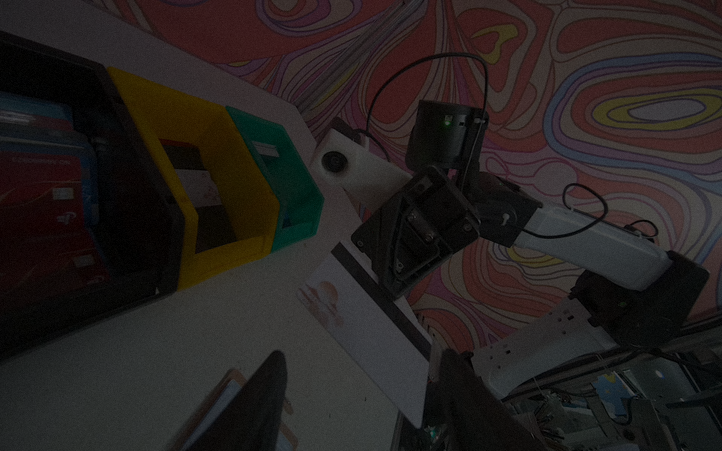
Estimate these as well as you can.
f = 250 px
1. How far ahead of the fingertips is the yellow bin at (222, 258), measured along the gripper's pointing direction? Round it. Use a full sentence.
For the fingertips to be even with the yellow bin at (222, 258), the arm must advance 6 inches.
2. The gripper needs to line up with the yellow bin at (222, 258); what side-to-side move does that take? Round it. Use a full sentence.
In the left-right direction, the yellow bin at (222, 258) is displaced from the claw by 6 inches left.
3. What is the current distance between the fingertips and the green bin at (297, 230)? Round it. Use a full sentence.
Right now, the green bin at (297, 230) is 12 inches from the gripper tips.
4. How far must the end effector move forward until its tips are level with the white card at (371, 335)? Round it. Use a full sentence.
The remaining forward travel before the fingers are even with the white card at (371, 335) is 1 inch.
